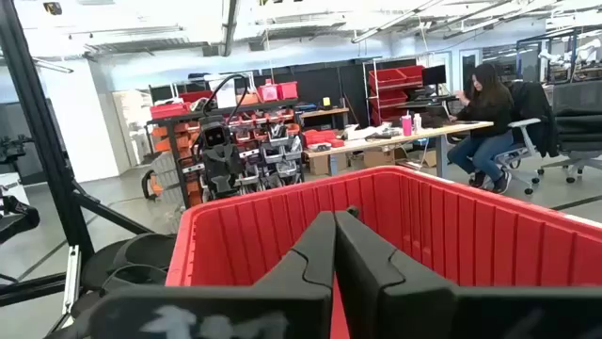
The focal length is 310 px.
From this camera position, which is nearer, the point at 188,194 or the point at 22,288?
the point at 22,288

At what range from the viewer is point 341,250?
0.280 feet

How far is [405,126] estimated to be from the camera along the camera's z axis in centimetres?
259.8

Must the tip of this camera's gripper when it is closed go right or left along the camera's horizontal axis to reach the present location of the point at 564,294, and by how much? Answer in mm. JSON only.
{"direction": "right", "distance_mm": 19}

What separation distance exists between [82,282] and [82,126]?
5.250 meters

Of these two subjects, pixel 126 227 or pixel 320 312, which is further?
pixel 126 227

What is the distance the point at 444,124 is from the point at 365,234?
3.026 meters

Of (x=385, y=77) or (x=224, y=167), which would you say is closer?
(x=224, y=167)

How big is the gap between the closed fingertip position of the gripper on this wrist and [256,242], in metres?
0.478

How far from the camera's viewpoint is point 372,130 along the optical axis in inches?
109.11

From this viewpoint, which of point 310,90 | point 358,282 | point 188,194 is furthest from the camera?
point 310,90

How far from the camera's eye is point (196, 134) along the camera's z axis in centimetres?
236.7

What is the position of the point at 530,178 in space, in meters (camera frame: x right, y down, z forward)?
(2.396, 0.078, 3.150)

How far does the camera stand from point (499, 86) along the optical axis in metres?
2.756

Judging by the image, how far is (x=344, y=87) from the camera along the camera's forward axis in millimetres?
4631

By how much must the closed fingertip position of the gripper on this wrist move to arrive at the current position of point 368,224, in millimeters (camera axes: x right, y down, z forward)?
(123, 90, 507)

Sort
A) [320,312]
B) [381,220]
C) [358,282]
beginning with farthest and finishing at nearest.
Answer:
1. [381,220]
2. [358,282]
3. [320,312]

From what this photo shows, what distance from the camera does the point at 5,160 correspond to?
11.319 ft

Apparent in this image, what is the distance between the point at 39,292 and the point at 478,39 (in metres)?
6.641

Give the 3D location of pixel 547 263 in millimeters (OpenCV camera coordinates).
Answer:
(281, 105, 344)

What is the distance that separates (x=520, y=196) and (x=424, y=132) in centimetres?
122.8

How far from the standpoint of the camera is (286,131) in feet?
7.691

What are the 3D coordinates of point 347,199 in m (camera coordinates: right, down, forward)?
(0.090, 0.056, 0.602)

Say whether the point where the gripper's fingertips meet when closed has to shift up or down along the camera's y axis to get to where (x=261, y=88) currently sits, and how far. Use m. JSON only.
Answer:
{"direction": "up", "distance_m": 0.632}

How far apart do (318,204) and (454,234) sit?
239 millimetres

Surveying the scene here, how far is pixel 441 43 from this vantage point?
549.9 cm

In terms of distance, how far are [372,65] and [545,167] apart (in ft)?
8.719
